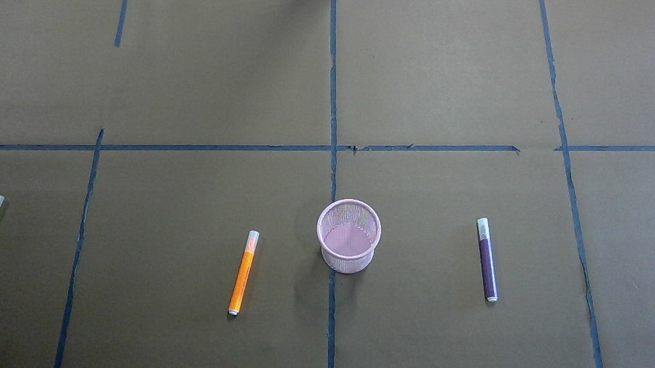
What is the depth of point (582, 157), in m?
0.897
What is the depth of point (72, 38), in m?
0.975
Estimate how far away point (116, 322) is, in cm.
79.2
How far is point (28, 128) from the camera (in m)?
0.906
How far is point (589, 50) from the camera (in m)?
0.976
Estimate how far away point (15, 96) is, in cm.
93.0
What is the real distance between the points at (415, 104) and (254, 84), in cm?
28.9
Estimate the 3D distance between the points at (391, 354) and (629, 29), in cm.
75.9
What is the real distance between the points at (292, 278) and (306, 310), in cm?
5.4
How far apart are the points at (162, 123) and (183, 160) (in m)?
0.084
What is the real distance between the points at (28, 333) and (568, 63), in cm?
101.8
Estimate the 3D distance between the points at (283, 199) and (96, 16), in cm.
52.5
